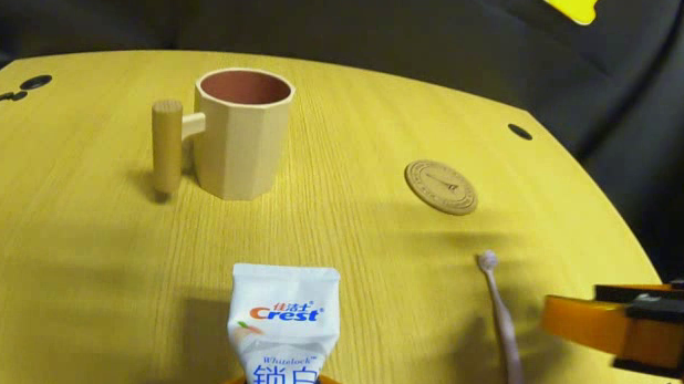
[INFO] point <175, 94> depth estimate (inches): 15.8
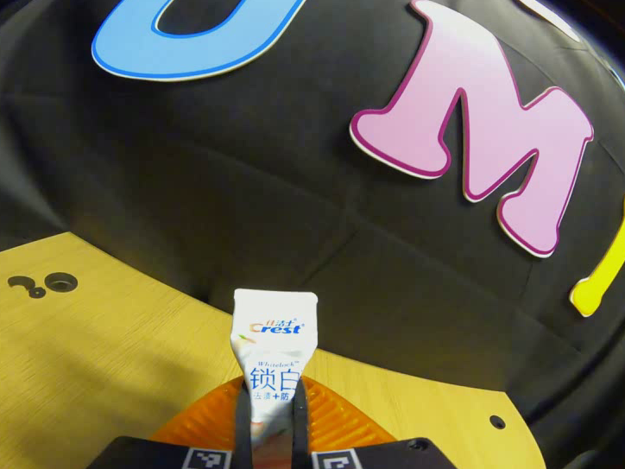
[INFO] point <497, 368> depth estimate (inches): 14.9
